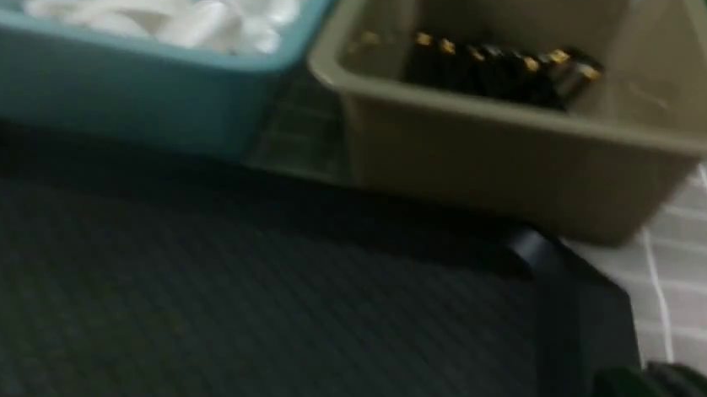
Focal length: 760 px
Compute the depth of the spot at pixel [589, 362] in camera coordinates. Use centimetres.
32.7 cm

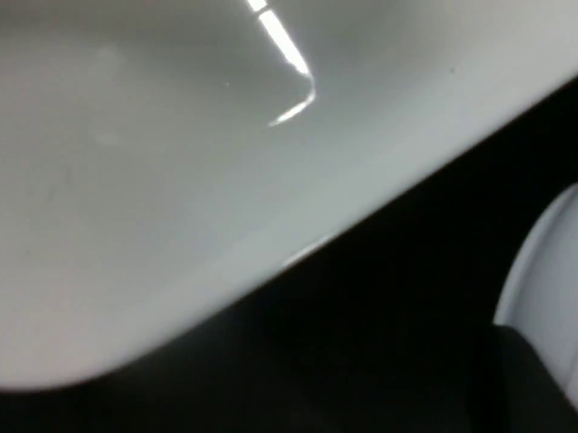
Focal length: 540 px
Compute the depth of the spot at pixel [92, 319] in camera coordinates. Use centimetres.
11.6 cm

